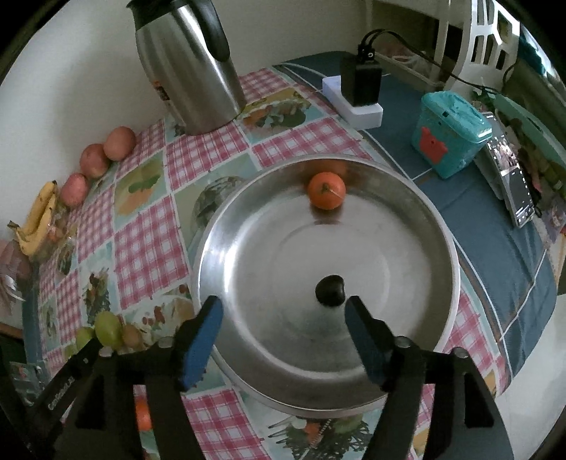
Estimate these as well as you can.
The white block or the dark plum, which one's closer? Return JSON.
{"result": "dark plum"}
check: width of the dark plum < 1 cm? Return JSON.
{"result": false}
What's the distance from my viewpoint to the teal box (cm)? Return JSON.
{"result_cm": 15.4}
